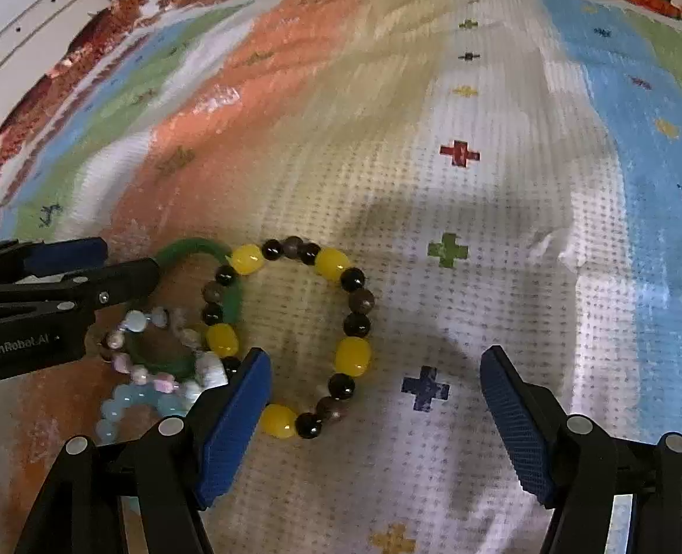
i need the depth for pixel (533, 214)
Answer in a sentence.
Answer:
It's about 139 mm away.
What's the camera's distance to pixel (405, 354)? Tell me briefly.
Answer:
Close to 128 mm.
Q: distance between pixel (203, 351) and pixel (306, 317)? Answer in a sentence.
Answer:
I'd say 46 mm.
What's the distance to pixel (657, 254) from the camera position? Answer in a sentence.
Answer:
Pixel (657, 254) sits about 115 mm away.
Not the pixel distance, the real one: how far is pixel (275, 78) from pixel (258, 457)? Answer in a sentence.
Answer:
That's roughly 259 mm.
